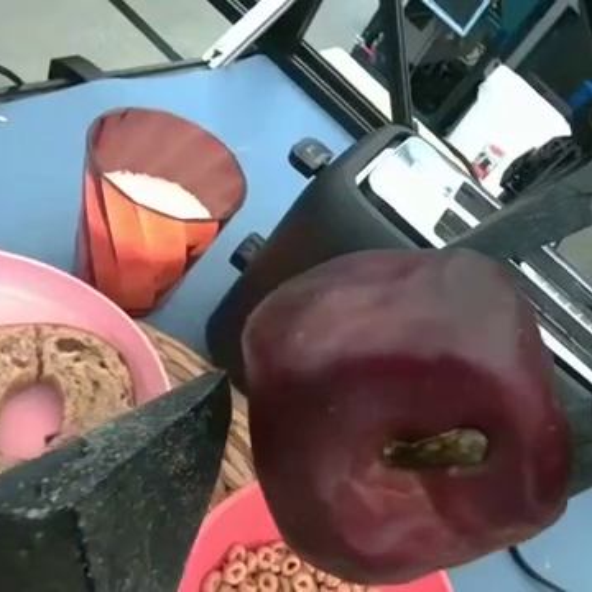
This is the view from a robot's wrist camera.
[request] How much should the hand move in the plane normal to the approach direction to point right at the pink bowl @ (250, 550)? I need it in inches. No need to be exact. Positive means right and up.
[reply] -3, -6
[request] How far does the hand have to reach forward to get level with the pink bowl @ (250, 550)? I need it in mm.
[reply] 117
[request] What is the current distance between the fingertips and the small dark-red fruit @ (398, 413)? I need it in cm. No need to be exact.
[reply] 3
